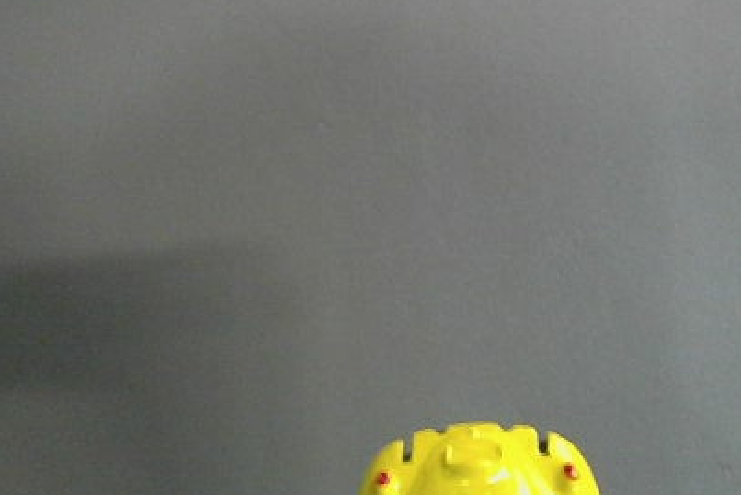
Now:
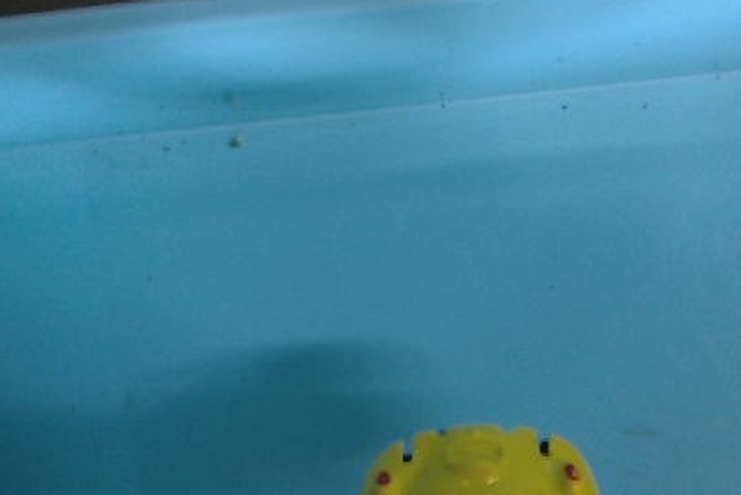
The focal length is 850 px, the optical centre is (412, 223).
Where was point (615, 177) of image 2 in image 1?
out of view
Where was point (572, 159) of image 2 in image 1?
out of view
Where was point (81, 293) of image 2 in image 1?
out of view
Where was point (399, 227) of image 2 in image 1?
out of view
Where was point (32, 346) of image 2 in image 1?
out of view
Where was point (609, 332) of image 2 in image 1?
out of view
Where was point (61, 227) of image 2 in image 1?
out of view
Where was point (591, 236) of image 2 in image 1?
out of view
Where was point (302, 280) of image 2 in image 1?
out of view
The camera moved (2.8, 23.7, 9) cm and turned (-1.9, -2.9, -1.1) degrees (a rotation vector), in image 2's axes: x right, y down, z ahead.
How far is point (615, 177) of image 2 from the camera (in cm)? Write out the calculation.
In image 1: out of view, so can't triangulate
Estimated depth ≈ 20.9 cm
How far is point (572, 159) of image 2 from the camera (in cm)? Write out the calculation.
In image 1: out of view, so can't triangulate
Estimated depth ≈ 20.9 cm
